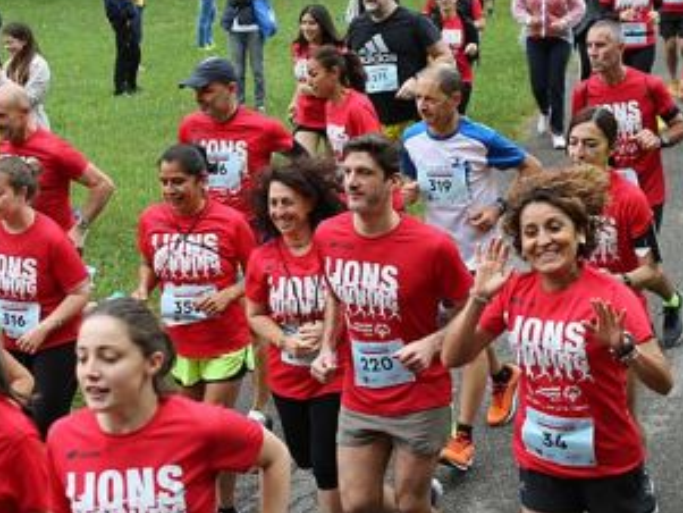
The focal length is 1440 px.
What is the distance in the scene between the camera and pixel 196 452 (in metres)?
4.21

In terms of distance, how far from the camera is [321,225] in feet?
19.6

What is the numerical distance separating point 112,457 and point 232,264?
264 centimetres

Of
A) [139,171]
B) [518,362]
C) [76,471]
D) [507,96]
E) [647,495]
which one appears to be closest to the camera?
[76,471]

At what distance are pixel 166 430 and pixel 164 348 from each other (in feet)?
0.80

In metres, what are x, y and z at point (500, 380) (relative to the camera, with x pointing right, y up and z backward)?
(0.91, -0.71, -8.30)

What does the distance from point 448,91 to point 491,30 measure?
16269 millimetres

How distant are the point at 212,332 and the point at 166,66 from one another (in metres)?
15.2

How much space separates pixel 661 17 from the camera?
55.3 feet

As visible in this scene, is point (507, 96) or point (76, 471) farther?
point (507, 96)

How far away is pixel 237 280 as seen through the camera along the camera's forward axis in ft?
22.3

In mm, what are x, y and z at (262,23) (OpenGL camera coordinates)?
(-953, 2789, -17181)

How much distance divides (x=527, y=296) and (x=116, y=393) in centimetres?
162

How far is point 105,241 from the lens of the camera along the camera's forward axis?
39.3 feet

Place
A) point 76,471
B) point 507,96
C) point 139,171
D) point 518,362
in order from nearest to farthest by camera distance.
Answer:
point 76,471
point 518,362
point 139,171
point 507,96

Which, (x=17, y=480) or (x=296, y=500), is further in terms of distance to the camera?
(x=296, y=500)

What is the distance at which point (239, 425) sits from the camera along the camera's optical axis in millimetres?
4328

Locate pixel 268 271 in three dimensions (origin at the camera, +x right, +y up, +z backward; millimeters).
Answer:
(-318, -64, -6325)

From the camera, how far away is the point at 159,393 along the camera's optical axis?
430cm

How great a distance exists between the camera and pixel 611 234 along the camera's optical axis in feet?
24.3

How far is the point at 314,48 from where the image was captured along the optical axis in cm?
910

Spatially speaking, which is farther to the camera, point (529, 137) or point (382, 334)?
point (529, 137)

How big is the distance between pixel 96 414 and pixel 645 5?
36.3 feet
